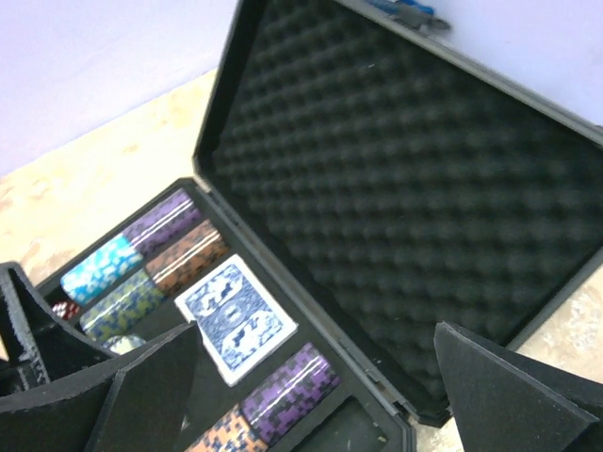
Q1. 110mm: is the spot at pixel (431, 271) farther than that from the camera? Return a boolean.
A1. true

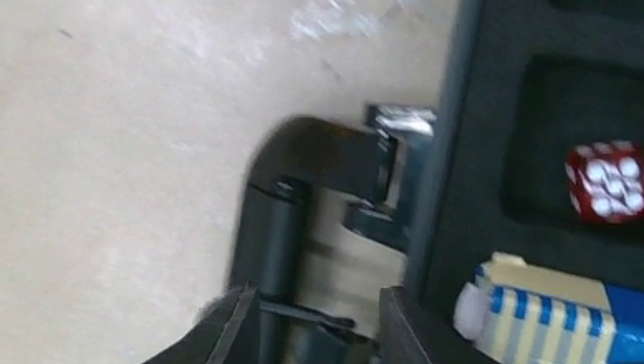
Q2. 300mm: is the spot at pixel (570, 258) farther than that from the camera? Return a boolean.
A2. false

